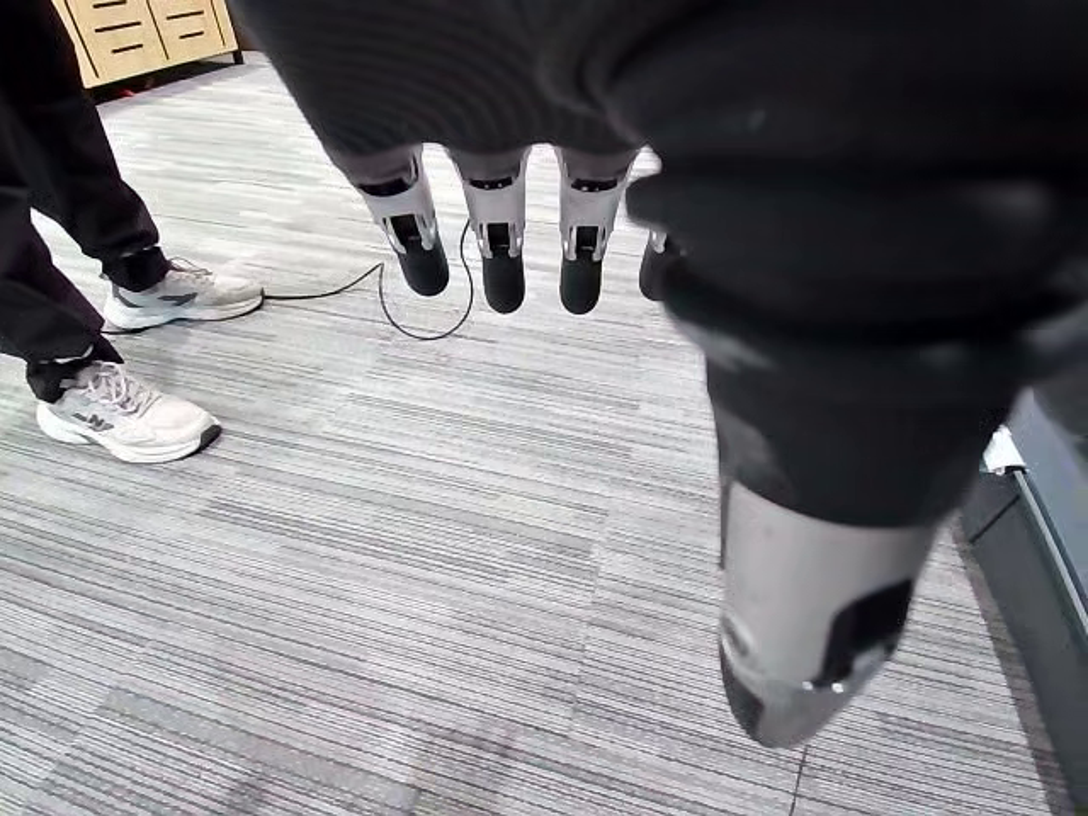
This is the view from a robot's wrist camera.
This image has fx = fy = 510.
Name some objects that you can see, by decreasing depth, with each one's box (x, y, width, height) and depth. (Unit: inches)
1. white sneaker: [104, 260, 160, 72]; 43.6 in
2. white sneaker: [37, 362, 184, 102]; 31.9 in

